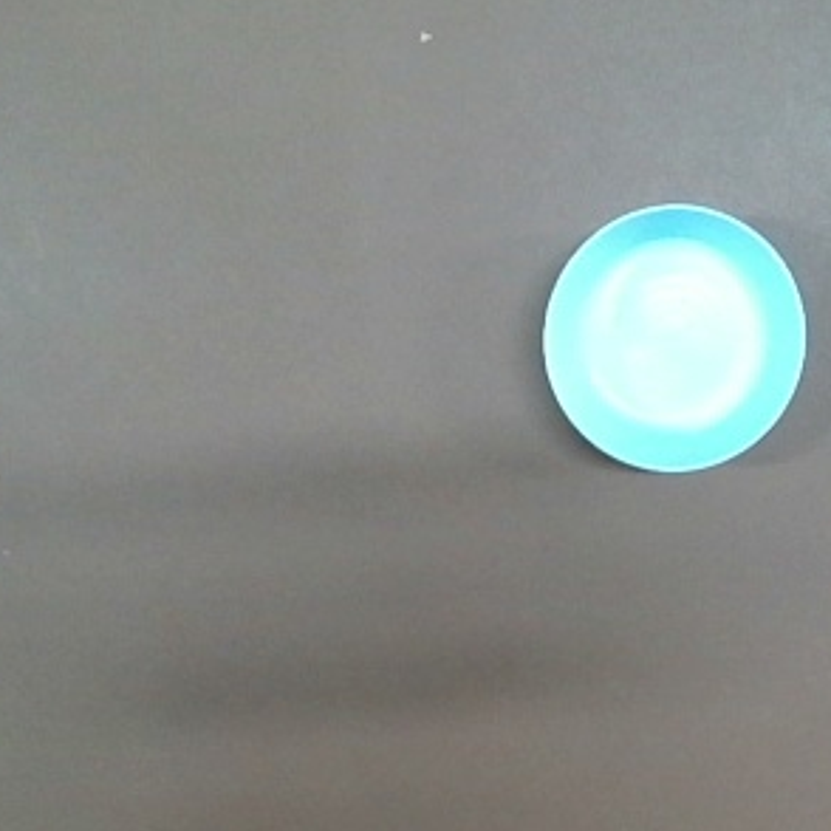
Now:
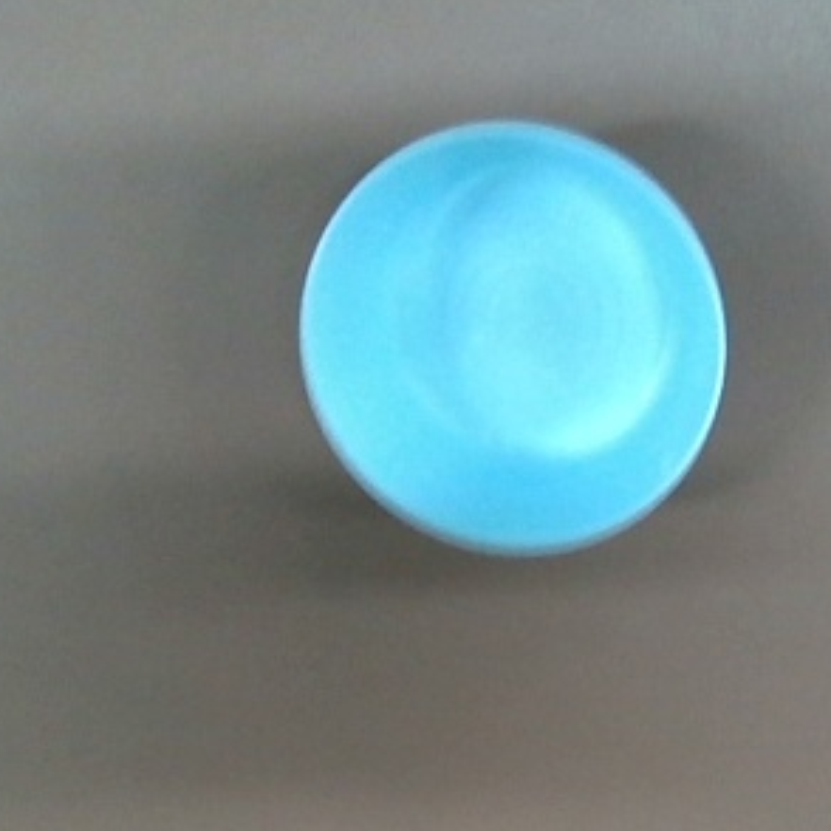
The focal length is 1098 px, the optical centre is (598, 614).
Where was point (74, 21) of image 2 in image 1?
[412, 141]
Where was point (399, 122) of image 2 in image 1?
[604, 211]
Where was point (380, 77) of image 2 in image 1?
[596, 184]
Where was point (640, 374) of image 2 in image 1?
[741, 374]
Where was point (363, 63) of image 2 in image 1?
[586, 175]
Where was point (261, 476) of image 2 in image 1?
[480, 436]
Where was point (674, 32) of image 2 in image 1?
[775, 168]
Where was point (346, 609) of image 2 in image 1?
[524, 535]
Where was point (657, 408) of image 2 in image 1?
[751, 396]
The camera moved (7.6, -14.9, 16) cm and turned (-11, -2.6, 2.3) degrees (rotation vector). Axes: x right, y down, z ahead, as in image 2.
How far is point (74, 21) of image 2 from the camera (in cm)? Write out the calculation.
Match in image 1: (412, 141)
Lens distortion: too large to triangulate
Depth ≈ 31.8 cm
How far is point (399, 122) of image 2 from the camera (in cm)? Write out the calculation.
Match in image 1: (604, 211)
Lens distortion: small
Without the rotation = (604, 211) rotated by (11, 2.6, -2.3) degrees = (635, -51)
Parallax in x = 635 - 399 = 236 px
Pixels from centre = 635 - 598 = 37 px
Depth = (focal length * move right - pixels from centre * move ahead) / parallax = (1098 * 7.6 - 37 * 16) / 236 = (8344.8 - 592) / 236 = 7752.8 / 236 = 32.9 cm
